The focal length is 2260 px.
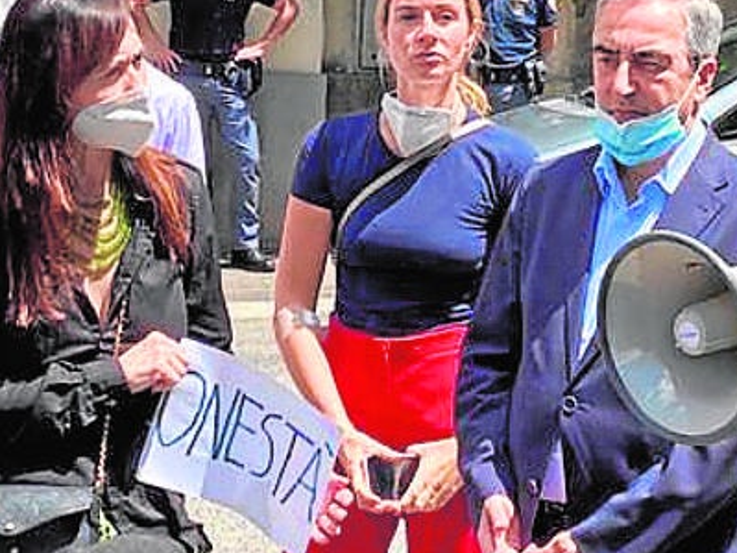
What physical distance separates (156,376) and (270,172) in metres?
10.2

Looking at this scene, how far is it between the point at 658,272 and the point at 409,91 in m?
1.64

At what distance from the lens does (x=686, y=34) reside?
4119mm

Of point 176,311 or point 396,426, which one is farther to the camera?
point 396,426

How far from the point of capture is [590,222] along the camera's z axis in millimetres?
4043

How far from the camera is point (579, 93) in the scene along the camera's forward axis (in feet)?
43.4

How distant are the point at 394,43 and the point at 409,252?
461mm

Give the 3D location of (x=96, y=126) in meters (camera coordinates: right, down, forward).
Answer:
(-0.45, -0.25, 3.77)

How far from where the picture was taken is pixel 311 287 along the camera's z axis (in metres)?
4.89

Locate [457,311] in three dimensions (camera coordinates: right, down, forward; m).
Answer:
(0.18, 0.07, 4.64)

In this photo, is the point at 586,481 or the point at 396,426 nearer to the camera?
the point at 586,481

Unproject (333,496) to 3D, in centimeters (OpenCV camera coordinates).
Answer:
(-7, 41, 429)

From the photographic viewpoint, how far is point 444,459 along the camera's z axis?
4571 millimetres

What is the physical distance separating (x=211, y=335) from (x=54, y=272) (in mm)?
402

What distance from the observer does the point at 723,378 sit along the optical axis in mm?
2970

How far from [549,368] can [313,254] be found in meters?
1.01

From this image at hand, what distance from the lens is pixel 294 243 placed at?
4.88 meters

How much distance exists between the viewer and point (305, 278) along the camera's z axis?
16.1 feet

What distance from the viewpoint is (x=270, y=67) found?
1384cm

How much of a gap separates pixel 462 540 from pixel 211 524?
3.25 meters
